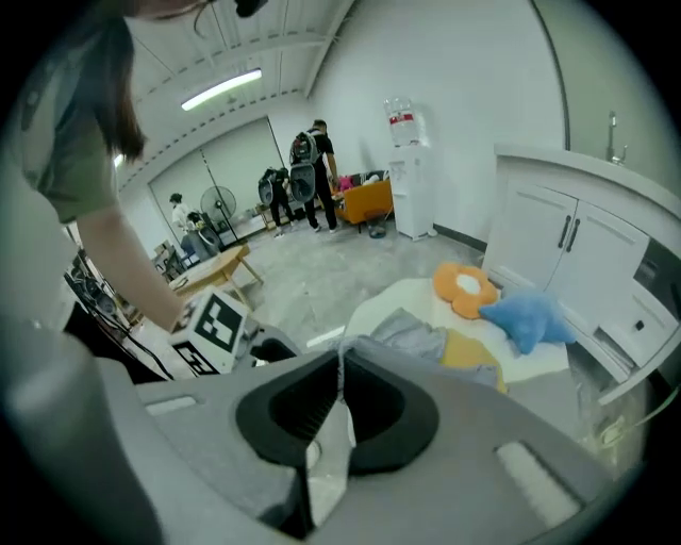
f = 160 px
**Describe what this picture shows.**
A fisheye view from a gripper shows a room with several people, a water dispenser, white cabinets, and cushions and folded cloth on a pale surface.

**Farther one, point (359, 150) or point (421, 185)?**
Point (359, 150)

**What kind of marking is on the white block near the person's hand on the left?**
It has black-and-white square patterns that look like printed tracking markers.

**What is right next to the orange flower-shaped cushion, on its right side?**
A blue cushion is next to it.

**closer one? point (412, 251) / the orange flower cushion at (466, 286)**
The orange flower cushion at (466, 286)

